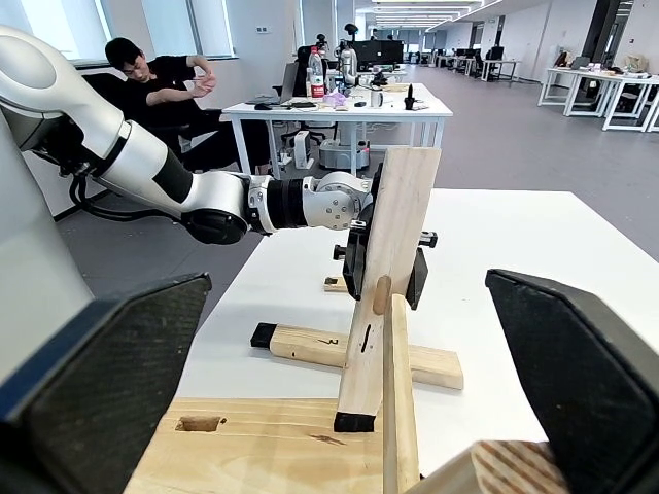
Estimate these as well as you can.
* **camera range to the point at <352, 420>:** 10.7 in
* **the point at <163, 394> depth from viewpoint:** 2.9 in
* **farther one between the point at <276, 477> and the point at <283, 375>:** the point at <283, 375>
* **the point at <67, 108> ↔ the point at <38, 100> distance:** 0.8 in
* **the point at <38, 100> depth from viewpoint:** 9.4 in
